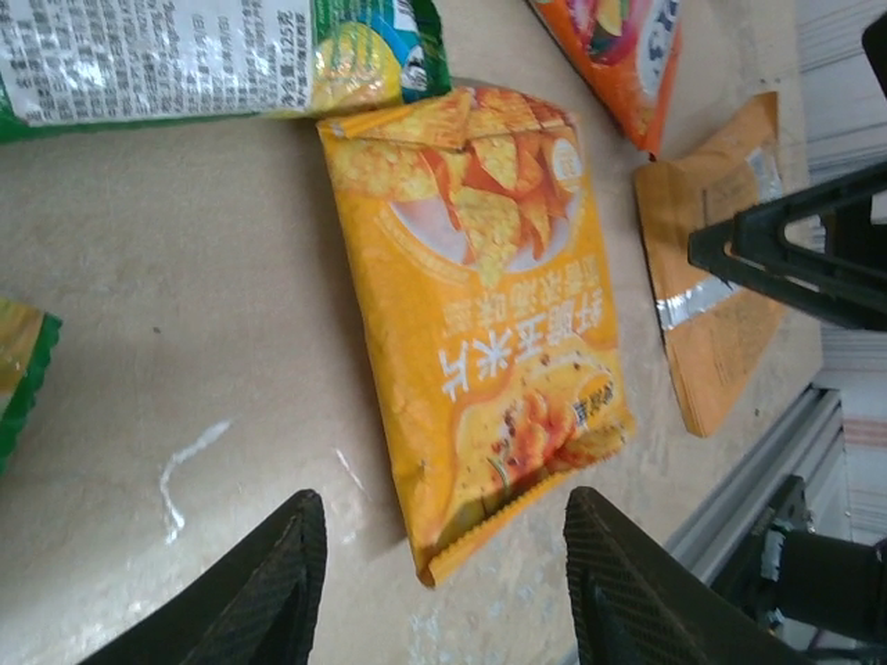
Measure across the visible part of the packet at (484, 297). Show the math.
Physical size ≈ 13.0 cm
Edges: (442, 97), (529, 504)
Size in pixels = sqrt((529 - 442)^2 + (504 - 97)^2) = 416 px
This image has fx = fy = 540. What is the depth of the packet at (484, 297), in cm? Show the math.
Distance from the camera = focal length * physical size / size in pixels = 540 * 13.0 / 416 = 16.9 cm
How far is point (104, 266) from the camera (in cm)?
11.6
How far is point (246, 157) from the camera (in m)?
0.138
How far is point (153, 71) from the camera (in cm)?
10.2
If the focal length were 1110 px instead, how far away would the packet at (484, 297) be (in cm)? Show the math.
Distance from the camera = focal length * physical size / size in pixels = 1110 * 13.0 / 416 = 34.7 cm
